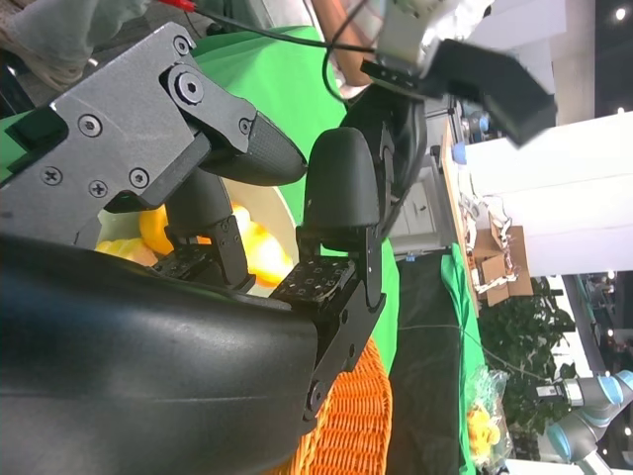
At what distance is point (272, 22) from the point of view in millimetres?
748

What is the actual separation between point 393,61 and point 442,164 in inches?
69.10

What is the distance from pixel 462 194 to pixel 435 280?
3.267ft

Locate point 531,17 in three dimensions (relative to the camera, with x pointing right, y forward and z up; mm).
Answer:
(1775, 3208, 1850)

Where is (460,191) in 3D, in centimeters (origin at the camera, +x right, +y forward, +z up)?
(75.8, 209.3, 24.5)

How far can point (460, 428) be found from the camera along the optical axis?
890 millimetres

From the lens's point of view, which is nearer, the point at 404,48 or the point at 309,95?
the point at 404,48

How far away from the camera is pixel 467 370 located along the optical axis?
104.3cm

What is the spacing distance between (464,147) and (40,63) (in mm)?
1922

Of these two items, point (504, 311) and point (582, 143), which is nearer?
point (582, 143)

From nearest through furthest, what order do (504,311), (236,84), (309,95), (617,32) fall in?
(236,84)
(309,95)
(617,32)
(504,311)

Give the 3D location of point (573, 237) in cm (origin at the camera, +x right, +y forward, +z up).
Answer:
(152.8, 231.1, -1.0)

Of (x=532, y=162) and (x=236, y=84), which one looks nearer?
(x=236, y=84)

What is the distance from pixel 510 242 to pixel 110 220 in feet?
7.798

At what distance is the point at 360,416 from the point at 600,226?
2.372 m

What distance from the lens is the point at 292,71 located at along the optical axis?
0.571m

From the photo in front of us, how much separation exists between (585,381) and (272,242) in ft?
3.882

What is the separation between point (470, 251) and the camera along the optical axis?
216.2cm

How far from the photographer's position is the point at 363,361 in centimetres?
47.7

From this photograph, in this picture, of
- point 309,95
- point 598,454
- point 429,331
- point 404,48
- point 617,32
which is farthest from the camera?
point 617,32

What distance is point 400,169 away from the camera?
1.198 ft

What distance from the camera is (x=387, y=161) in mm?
357

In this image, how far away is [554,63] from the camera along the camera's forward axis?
11.612 ft
